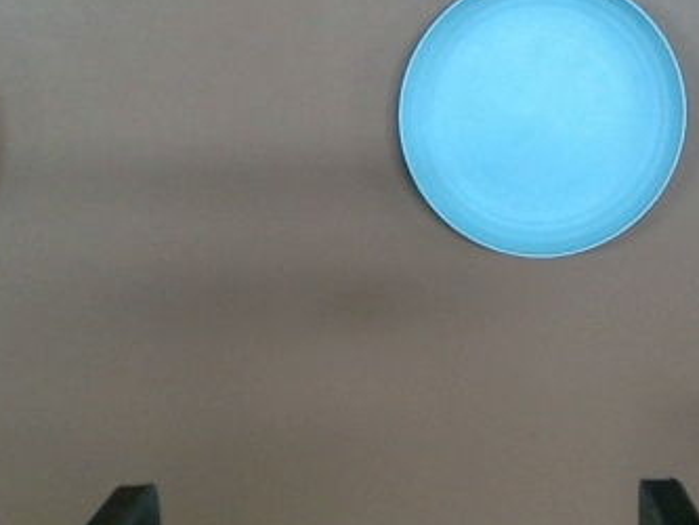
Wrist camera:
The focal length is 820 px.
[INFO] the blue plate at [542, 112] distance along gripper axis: 43 cm
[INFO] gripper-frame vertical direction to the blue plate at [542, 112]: up
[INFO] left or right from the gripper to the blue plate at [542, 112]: right
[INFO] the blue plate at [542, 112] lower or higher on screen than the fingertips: higher
